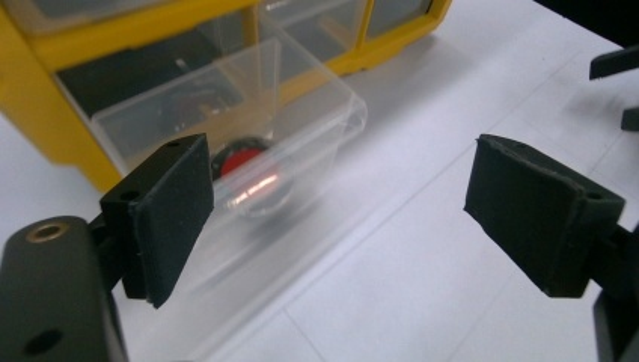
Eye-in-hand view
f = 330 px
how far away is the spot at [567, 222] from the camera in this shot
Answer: 0.069 m
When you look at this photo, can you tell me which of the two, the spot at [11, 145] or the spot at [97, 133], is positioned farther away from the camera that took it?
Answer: the spot at [11, 145]
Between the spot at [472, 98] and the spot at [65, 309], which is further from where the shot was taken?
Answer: the spot at [472, 98]
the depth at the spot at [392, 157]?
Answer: 0.291 m
